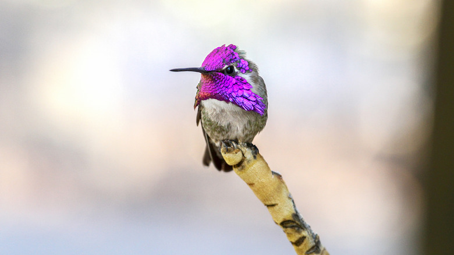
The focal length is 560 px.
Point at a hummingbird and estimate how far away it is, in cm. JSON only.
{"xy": [228, 101], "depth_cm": 25.3}
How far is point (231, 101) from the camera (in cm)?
25.2
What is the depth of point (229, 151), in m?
0.260
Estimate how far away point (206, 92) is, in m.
0.250
